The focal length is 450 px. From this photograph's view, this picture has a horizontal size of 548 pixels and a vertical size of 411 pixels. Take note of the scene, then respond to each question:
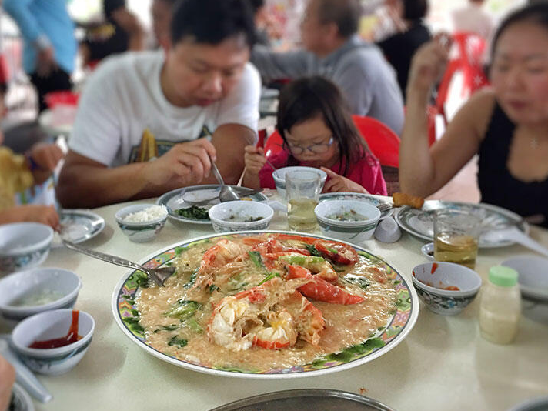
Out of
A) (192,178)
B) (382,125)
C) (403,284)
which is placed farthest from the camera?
(382,125)

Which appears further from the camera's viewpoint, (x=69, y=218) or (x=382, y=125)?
(x=382, y=125)

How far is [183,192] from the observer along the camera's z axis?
112cm

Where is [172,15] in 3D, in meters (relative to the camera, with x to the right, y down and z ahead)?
(-0.19, -0.35, 0.82)

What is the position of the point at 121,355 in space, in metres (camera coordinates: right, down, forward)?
(-0.23, 0.23, 0.67)

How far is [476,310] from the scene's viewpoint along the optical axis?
0.81 m

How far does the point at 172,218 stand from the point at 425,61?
0.71 m

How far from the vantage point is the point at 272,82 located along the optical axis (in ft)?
10.5

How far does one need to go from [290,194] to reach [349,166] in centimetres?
18

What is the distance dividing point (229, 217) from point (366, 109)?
0.67 m

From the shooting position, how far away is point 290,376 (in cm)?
60

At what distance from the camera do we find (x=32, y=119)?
0.52 metres

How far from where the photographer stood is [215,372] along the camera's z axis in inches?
23.2

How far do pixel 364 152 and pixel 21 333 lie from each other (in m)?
0.93

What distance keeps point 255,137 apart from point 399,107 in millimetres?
400

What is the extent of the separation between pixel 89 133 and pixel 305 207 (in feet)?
1.75

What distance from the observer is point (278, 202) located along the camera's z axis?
119 centimetres

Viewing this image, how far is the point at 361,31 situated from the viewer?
1.18m

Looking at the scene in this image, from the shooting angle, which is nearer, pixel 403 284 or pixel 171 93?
pixel 403 284

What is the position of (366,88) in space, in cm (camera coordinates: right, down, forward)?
(29, -37, 145)

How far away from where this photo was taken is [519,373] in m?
0.54

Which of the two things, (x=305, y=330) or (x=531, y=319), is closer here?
(x=531, y=319)

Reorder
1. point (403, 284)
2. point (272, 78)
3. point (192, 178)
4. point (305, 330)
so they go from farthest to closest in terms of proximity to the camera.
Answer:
point (272, 78)
point (192, 178)
point (403, 284)
point (305, 330)
